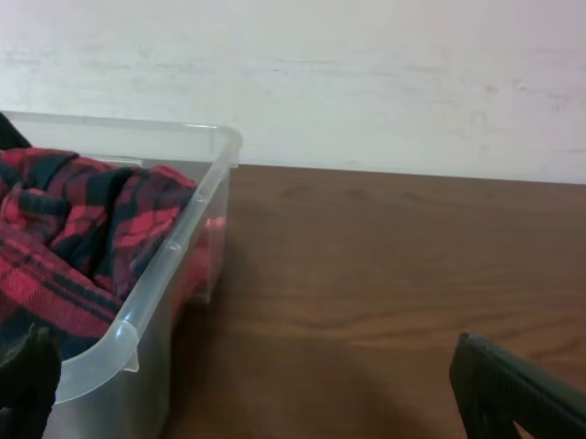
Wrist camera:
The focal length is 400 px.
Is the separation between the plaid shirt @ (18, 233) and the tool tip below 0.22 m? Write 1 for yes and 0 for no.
1
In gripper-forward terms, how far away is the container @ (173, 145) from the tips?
The axial distance from the jaws to the container is 0.283 m.
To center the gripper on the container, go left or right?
Aligning the TCP with the container requires a shift to the left.
